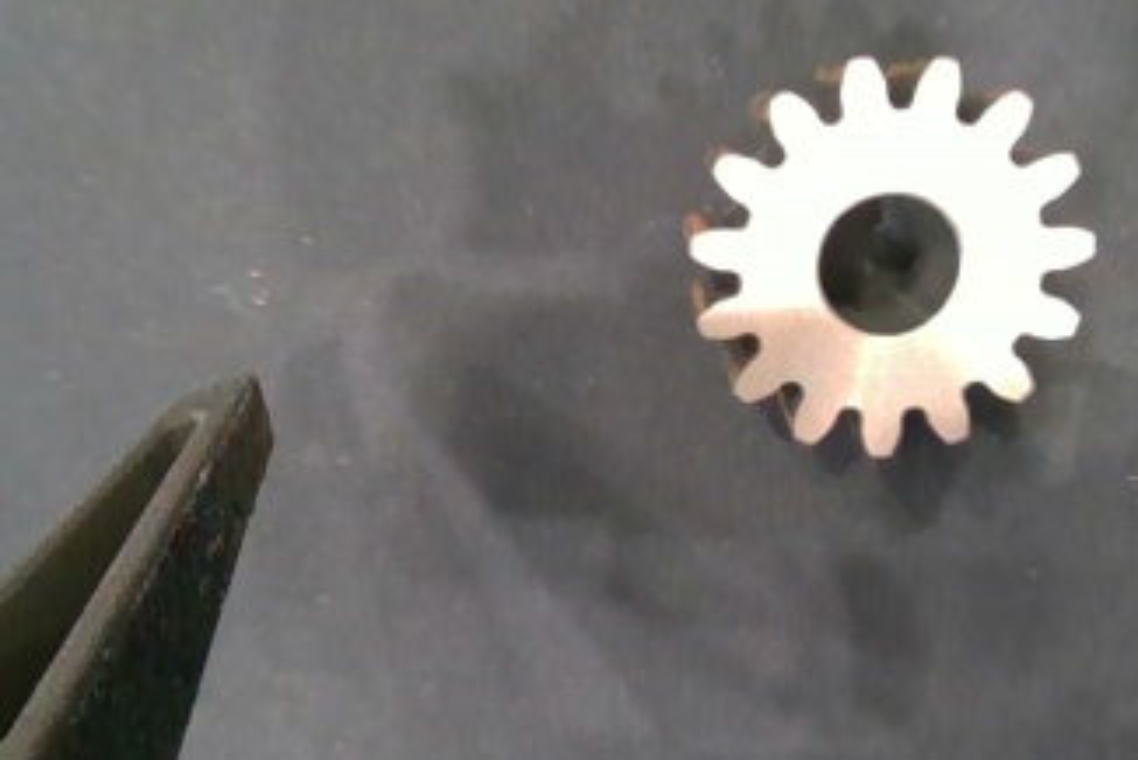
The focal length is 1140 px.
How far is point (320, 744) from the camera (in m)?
0.167
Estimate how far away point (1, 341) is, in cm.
15.0
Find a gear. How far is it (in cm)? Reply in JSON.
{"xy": [884, 365], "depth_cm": 12.3}
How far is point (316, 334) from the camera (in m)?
0.148
